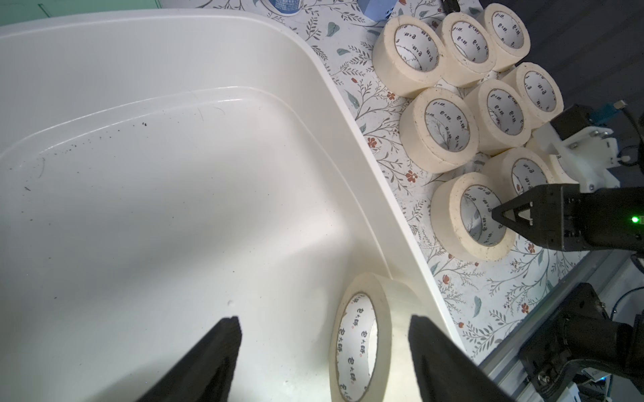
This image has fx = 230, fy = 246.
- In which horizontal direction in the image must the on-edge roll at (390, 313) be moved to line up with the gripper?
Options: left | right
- left
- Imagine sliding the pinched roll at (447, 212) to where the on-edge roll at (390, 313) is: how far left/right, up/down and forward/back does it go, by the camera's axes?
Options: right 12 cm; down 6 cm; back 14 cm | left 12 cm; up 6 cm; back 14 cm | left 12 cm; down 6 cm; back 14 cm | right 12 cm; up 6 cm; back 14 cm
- left 12 cm; down 6 cm; back 14 cm
